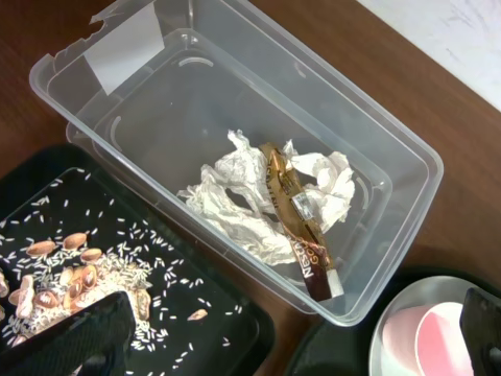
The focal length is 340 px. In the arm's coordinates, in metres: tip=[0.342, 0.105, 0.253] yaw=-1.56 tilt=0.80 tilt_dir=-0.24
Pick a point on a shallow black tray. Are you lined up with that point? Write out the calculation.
Shallow black tray: at (62, 175)
Going straight down, the gripper lands at: (234, 300)
Error right in the picture ≈ -0.175 m
Error up in the picture ≈ 0.114 m
Picture right, in the arm's axes = (cos(yaw), sin(yaw)) = (cos(-1.56), sin(-1.56)) = (0.011, -1.000)
Picture up, in the arm's axes = (-sin(yaw), cos(yaw)) = (1.000, 0.011)
Move = error right × picture right + error up × picture up = -0.175 × (0.011, -1.000) + 0.114 × (1.000, 0.011) = (0.112, 0.176) m
Target = tip + move = (0.342, 0.105) + (0.112, 0.176) = (0.454, 0.281) m
Distance to move = √(0.112² + 0.176²) = 0.209 m
Lined up (within 0.02 m)? 0.209 ≥ 0.02, so no
